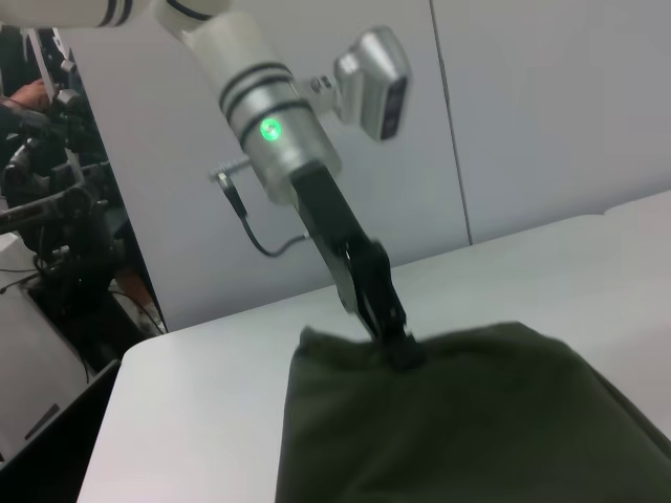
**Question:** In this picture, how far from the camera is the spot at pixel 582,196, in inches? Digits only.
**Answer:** 32.4

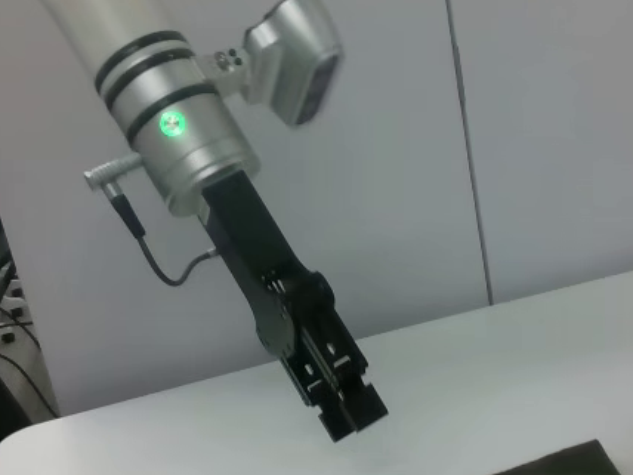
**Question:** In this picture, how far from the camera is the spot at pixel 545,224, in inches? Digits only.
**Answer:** 32.0

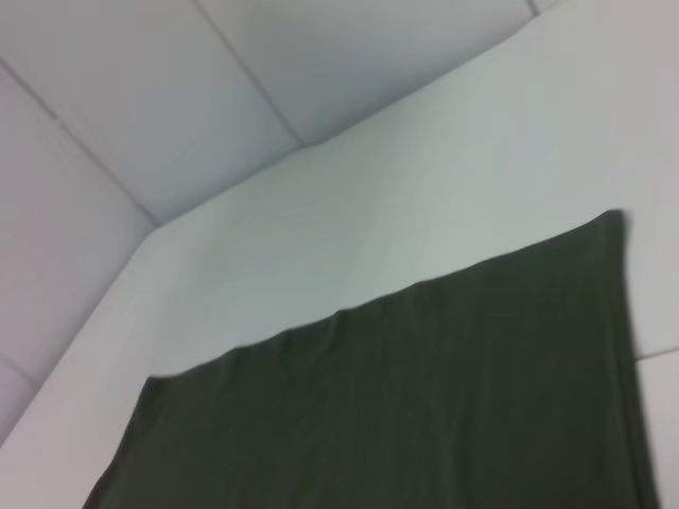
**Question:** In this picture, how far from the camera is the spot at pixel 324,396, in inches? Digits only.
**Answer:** 20.3

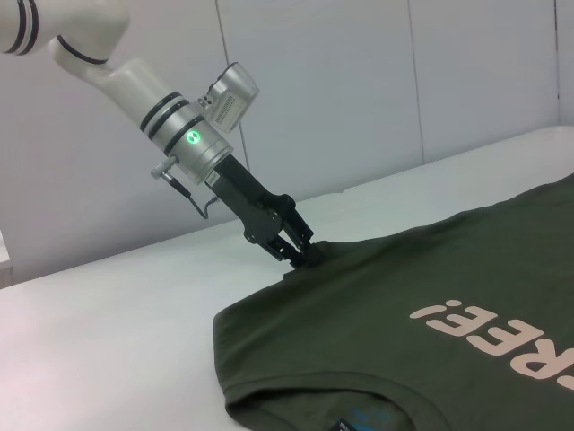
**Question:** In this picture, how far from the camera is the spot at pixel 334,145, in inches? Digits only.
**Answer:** 40.4

